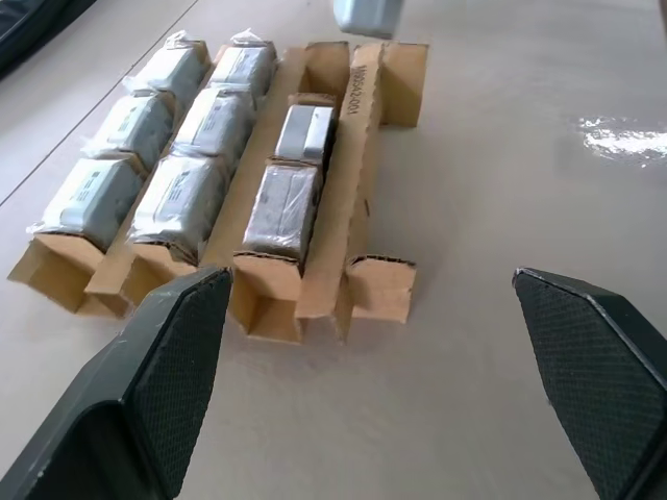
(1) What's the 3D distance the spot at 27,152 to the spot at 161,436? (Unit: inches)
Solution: About 10.6 inches, straight-line.
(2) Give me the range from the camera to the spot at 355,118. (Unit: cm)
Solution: Somewhere near 20.8 centimetres.
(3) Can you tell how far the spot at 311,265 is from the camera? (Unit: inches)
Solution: 6.3 inches.
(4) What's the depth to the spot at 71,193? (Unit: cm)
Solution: Close to 18.1 centimetres.
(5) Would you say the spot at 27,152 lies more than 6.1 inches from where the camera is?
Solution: Yes
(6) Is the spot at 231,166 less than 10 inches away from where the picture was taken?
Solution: Yes
